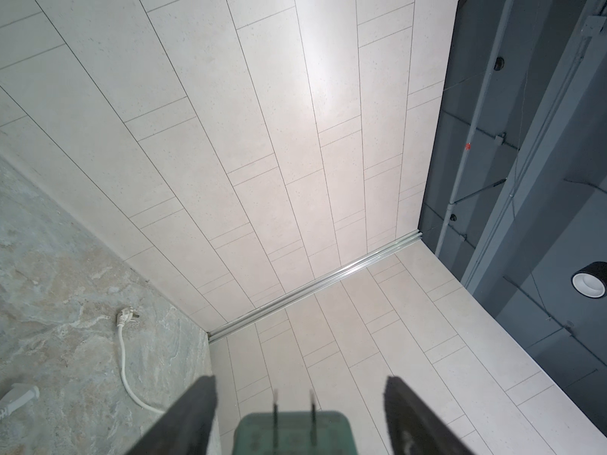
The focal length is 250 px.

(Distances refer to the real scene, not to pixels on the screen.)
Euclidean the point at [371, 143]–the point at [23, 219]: 750 millimeters.
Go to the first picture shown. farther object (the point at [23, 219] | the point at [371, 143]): The point at [371, 143].
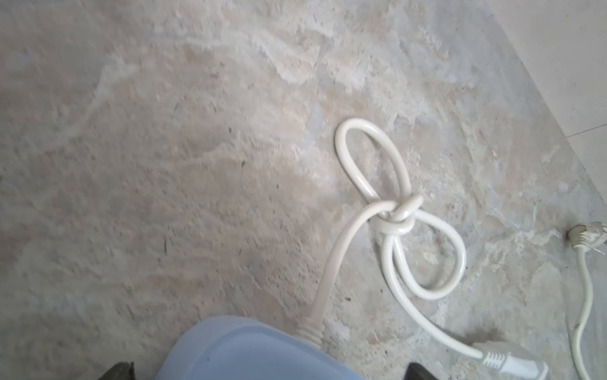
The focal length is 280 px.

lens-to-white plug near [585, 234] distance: 369 millimeters.
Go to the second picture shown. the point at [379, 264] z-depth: 180 millimeters.
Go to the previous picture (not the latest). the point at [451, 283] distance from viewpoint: 911 millimeters.
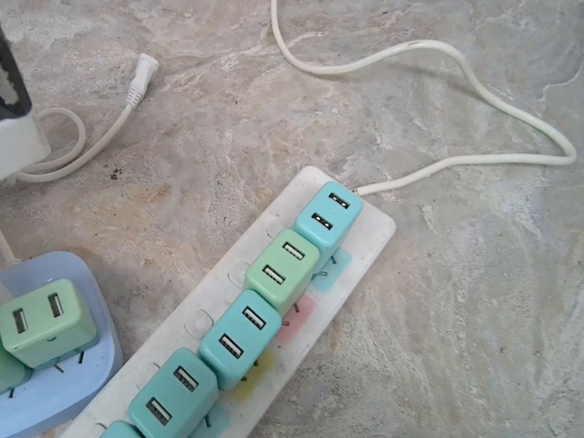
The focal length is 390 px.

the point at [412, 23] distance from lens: 467 millimeters.
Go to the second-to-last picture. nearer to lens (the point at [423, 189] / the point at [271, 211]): The point at [271, 211].
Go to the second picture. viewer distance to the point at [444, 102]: 274 millimeters.
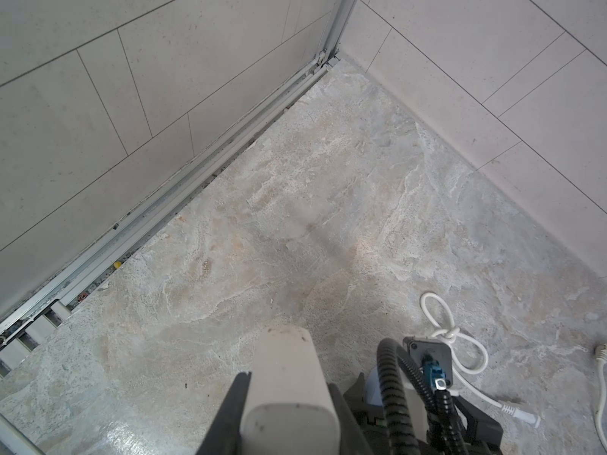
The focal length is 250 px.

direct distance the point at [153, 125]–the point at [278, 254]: 213 millimeters.
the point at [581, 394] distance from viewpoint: 437 millimeters.
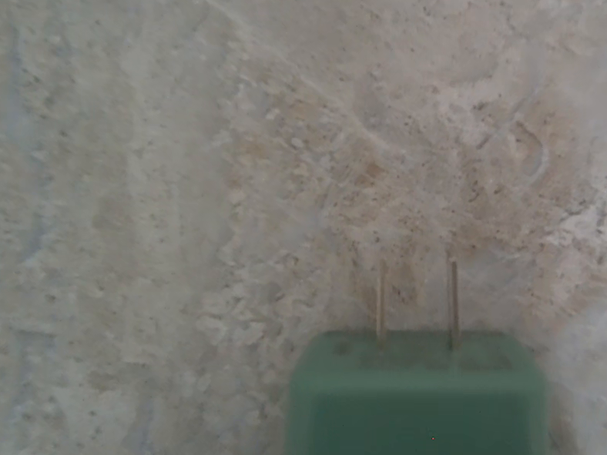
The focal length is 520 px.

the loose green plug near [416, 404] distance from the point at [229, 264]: 45 millimeters.
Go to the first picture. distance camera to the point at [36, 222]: 433 millimeters.
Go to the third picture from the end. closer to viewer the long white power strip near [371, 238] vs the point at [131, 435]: The point at [131, 435].
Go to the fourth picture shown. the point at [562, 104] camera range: 467 millimeters.
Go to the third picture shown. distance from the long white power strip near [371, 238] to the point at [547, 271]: 142 millimeters.
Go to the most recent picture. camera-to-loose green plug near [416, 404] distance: 77 millimeters.
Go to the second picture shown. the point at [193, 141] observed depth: 126 millimeters.
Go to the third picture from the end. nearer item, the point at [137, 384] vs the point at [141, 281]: The point at [137, 384].
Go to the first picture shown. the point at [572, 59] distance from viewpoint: 1806 millimeters.
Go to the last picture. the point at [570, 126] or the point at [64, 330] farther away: The point at [64, 330].
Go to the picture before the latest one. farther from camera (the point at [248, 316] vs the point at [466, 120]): The point at [466, 120].
